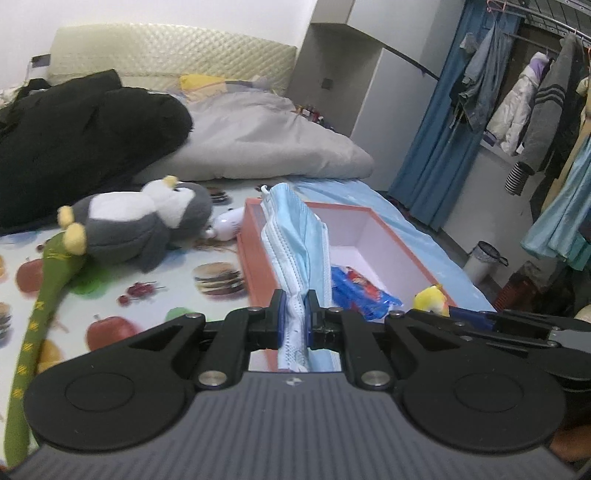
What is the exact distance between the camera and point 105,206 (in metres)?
0.404

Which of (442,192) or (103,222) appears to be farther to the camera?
(442,192)

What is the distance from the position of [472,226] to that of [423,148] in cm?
83.3

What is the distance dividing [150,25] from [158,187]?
5.364 ft

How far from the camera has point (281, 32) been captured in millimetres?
1719

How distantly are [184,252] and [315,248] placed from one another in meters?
0.416

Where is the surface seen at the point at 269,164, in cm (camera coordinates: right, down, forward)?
(-7.9, -20.7, 81.8)

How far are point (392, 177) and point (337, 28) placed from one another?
1.460 metres

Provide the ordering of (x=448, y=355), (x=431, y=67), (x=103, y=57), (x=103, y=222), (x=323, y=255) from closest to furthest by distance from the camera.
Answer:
(x=448, y=355) < (x=323, y=255) < (x=103, y=222) < (x=103, y=57) < (x=431, y=67)

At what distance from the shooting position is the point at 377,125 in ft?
6.647

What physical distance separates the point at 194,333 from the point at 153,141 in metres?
0.602

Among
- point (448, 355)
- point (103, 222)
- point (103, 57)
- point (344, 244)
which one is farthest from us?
point (103, 57)

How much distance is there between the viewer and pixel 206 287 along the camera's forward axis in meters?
0.476

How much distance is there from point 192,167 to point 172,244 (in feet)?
0.771

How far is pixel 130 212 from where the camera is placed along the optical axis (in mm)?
422

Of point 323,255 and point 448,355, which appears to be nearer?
point 448,355

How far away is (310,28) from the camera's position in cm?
170.9

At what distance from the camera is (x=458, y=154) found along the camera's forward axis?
1.939m

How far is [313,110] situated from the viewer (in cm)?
211.9

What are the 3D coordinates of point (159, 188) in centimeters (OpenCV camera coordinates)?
(-26.6, -8.7, 49.1)

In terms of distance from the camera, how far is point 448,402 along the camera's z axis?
46mm

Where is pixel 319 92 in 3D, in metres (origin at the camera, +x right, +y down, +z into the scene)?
(0.202, -1.178, 2.106)

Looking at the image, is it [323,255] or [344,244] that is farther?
[344,244]
